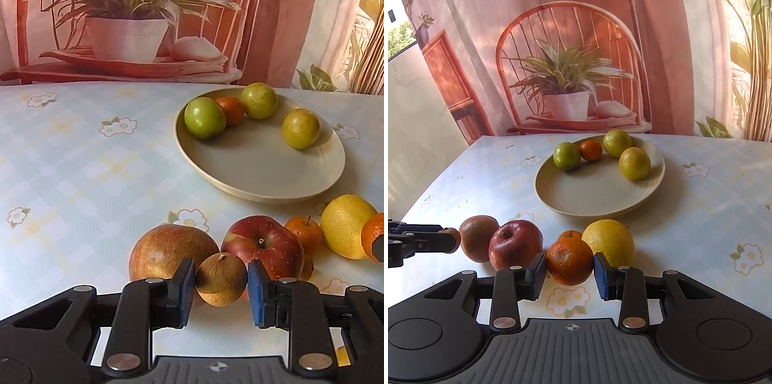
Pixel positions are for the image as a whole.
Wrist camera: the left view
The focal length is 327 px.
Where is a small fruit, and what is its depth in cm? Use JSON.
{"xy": [222, 278], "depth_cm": 14.5}
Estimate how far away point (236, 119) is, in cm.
38.4
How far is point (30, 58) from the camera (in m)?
0.499
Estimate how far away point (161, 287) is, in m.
0.108
